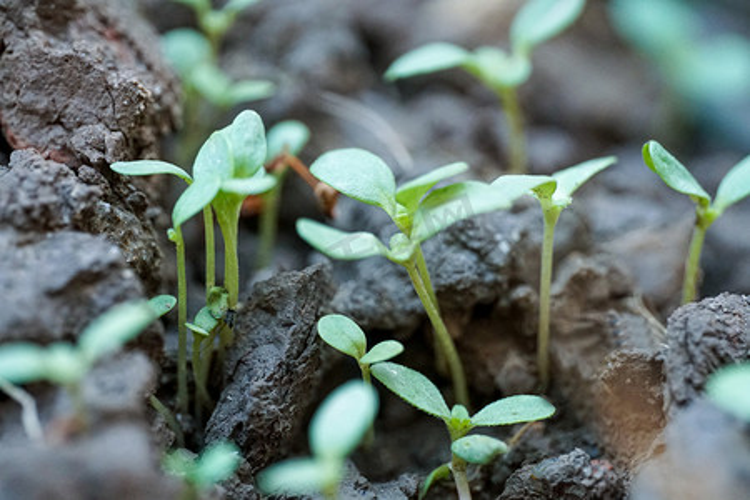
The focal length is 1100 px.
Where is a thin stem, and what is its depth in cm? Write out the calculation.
Location: (545, 297)
Endpoints: (542, 390), (550, 207)
Size in pixels = sqrt((550 - 542)^2 + (390 - 207)^2) = 183 px
Real size: about 3.0 cm
Depth = focal length * real size / size in pixels = 1100 * 3.0 / 183 = 18.0 cm
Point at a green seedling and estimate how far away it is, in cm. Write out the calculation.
Location: (410, 222)
Endpoints: (350, 149), (467, 402)
Size in pixels = sqrt((467 - 350)^2 + (402 - 149)^2) = 279 px
Real size: about 4.3 cm
Depth = focal length * real size / size in pixels = 1100 * 4.3 / 279 = 17.0 cm
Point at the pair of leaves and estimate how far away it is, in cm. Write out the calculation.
Location: (355, 340)
Endpoints: (319, 324), (392, 357)
Size in pixels = sqrt((392 - 319)^2 + (357 - 324)^2) = 80 px
Real size: about 1.3 cm
Depth = focal length * real size / size in pixels = 1100 * 1.3 / 80 = 17.9 cm
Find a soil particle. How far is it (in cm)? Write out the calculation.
Location: (272, 367)
Endpoints: (250, 467), (299, 272)
Size in pixels = sqrt((299 - 250)^2 + (467 - 272)^2) = 201 px
Real size: about 3.3 cm
Depth = focal length * real size / size in pixels = 1100 * 3.3 / 201 = 18.1 cm
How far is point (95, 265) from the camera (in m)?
0.152
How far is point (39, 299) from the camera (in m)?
0.149
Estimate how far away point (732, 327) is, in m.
0.163
